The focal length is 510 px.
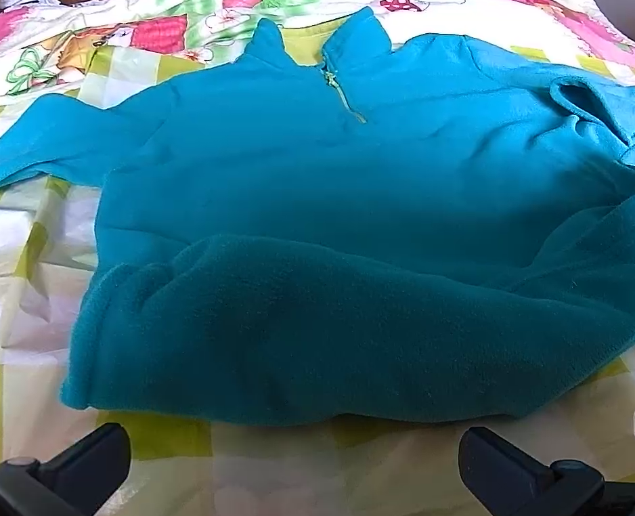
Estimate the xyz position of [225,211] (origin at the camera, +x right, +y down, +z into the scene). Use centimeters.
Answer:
(-5.8, -3.0, 31.5)

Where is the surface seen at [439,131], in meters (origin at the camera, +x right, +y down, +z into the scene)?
(0.103, -0.108, 0.409)

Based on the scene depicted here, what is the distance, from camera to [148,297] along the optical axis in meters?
0.174

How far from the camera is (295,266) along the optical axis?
0.189m

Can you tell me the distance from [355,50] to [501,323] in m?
0.397

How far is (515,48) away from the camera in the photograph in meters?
0.592

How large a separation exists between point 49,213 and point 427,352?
26.3cm

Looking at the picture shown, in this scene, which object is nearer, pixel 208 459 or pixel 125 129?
pixel 208 459

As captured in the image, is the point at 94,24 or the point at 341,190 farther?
the point at 94,24

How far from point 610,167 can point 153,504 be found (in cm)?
38.8

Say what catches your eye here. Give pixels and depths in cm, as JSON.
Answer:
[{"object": "teal fleece pullover", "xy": [358, 221], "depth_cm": 31.5}]

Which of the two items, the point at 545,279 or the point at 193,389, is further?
the point at 545,279

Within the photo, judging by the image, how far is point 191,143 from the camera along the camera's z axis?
378 millimetres

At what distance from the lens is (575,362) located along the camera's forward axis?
19.2 cm

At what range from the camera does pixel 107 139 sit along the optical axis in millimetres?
381

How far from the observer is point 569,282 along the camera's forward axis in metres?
0.226

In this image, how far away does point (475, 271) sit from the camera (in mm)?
281

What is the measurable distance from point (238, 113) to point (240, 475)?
32.6cm
